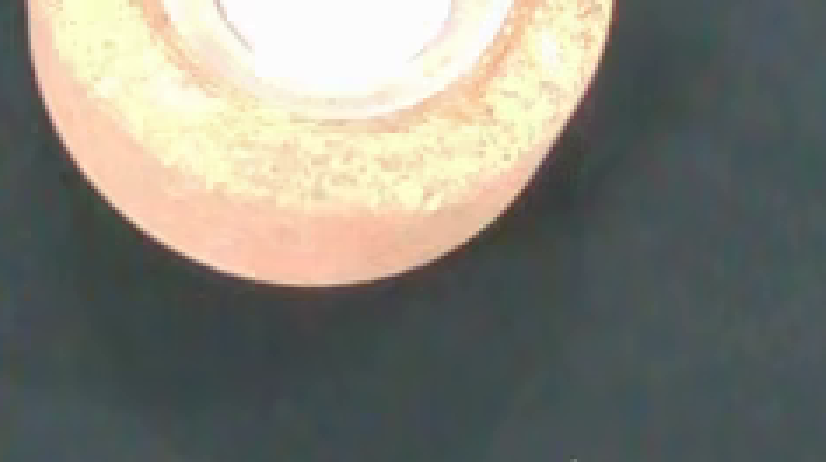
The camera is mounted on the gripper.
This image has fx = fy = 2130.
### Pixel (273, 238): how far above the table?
Around 17 millimeters

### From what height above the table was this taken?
Around 289 millimeters

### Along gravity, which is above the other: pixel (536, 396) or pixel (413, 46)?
Pixel (413, 46)

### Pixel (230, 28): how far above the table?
Around 31 millimeters

